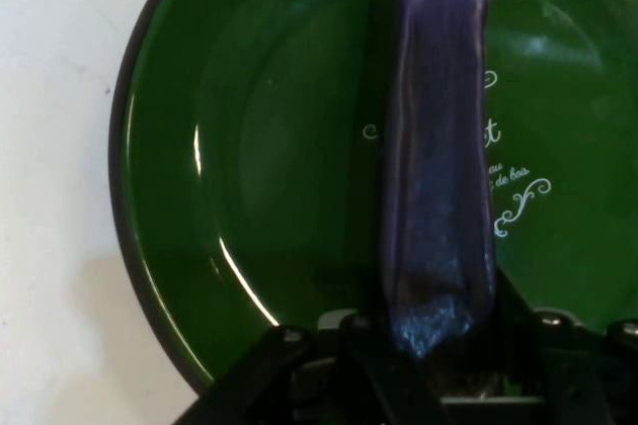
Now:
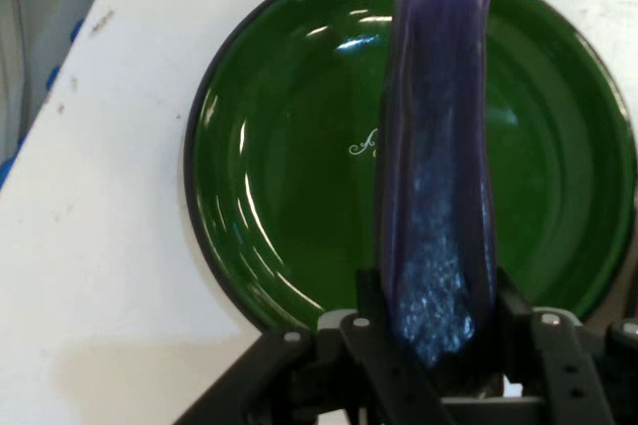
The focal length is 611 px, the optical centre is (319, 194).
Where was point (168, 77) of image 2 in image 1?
[89, 31]
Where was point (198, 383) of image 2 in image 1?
out of view
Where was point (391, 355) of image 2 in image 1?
on the gripper
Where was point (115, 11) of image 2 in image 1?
out of view
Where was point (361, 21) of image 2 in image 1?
out of view
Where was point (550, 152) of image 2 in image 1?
out of view
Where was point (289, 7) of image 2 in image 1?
out of view
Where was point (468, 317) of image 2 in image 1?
moved
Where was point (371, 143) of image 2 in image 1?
hidden
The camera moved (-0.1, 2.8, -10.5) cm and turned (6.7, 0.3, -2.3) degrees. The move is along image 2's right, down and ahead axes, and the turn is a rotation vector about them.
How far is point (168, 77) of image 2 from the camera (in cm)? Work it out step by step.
Same point in image 1: (89, 31)
Lens distortion: small
With the camera's turn undone = (89, 31) rotated by (-6.7, -0.3, 2.3) degrees = (96, 96)
Parallax in x = 96 − 168 = -72 px
Pixels from centre = 96 − 319 = -223 px
Depth = (focal length × move right − pixels from centre × move ahead) ÷ parallax = (611 × (-0.1) − (-223) × (-10.5)) ÷ (-72) = (-61.1 − 2341.5) ÷ (-72) = -2402.6 ÷ (-72) = 33.4 cm
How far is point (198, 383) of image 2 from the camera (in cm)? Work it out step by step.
Same point in image 1: out of view, so can't triangulate
Depth ≈ 30.2 cm
